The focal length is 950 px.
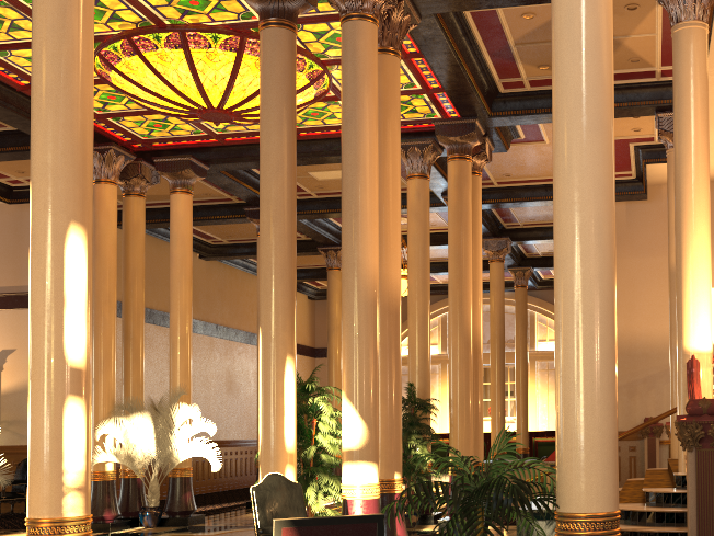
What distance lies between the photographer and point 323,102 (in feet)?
47.4

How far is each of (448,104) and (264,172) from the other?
5411 mm

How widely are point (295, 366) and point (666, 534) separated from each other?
12.7 feet

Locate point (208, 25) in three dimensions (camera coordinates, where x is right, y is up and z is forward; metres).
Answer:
(-1.69, 2.75, 11.94)

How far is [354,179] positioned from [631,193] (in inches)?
406

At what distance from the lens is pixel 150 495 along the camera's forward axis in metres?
15.2

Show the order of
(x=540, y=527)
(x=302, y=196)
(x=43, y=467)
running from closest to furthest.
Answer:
(x=540, y=527) → (x=43, y=467) → (x=302, y=196)

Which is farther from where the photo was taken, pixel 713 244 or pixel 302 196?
pixel 302 196

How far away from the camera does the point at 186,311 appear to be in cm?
1601

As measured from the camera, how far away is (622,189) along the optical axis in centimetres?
1824

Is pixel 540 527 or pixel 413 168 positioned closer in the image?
pixel 540 527

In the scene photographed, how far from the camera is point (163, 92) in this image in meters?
12.9

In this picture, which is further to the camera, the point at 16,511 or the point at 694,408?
the point at 16,511

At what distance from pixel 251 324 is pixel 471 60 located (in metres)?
16.5

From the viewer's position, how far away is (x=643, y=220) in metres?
18.9

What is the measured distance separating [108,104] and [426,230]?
16.0 ft

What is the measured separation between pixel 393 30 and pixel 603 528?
22.3 ft

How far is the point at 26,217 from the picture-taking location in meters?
20.4

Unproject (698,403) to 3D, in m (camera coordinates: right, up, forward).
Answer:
(2.69, -1.05, 7.15)

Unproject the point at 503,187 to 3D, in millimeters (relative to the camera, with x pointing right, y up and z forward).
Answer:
(2852, 1572, 18862)

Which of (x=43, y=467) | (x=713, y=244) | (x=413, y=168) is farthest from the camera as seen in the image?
(x=713, y=244)

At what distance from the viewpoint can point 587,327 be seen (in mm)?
5084

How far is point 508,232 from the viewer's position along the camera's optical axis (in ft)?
74.3
